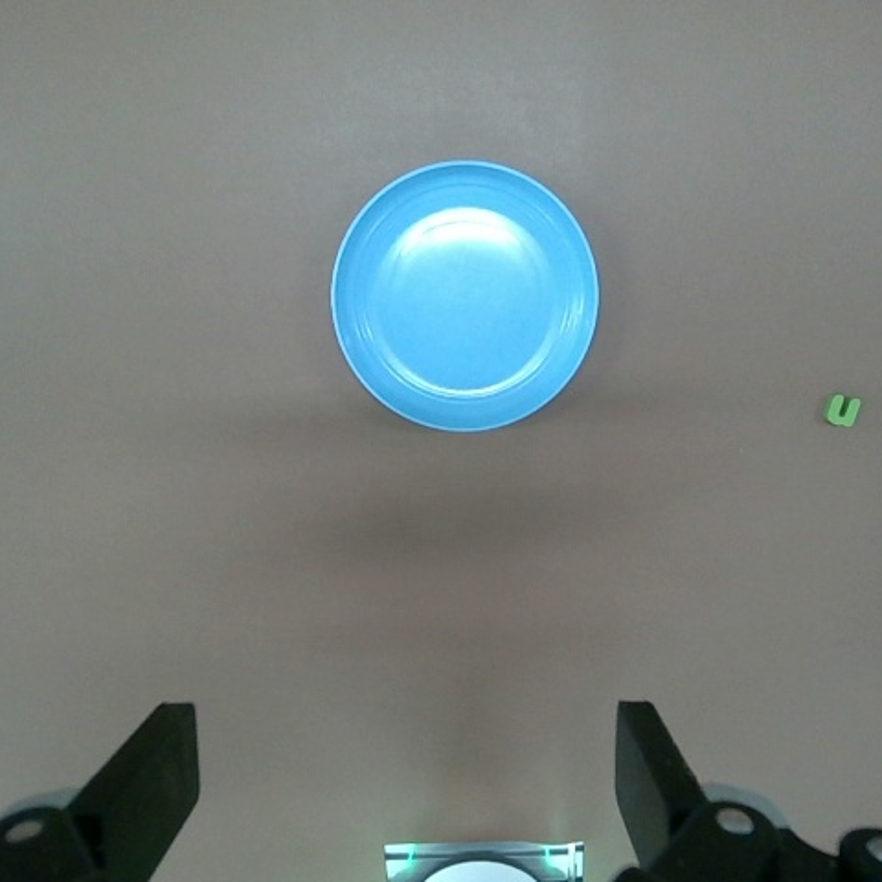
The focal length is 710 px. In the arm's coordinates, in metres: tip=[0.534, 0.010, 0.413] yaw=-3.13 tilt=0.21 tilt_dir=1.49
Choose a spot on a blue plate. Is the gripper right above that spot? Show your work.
Blue plate: at (467, 285)
Spot straight below the gripper: (450, 373)
Error right in the picture ~ 0.015 m
Error up in the picture ~ 0.067 m
Picture right, in the arm's axes = (cos(yaw), sin(yaw)) = (cos(-3.13), sin(-3.13)) = (-1.000, -0.012)
Picture up, in the arm's axes = (-sin(yaw), cos(yaw)) = (0.012, -1.000)
Move = error right * picture right + error up * picture up = 0.015 * (-1.000, -0.012) + 0.067 * (0.012, -1.000) = (-0.014, -0.067) m
Goal = tip + move = (0.534, 0.010) + (-0.014, -0.067) = (0.520, -0.057) m
Length of the move = sqrt((-0.014)**2 + (-0.067)**2) = 0.068 m
Lined up (within 0.02 m)? 0.068 >= 0.02, so no
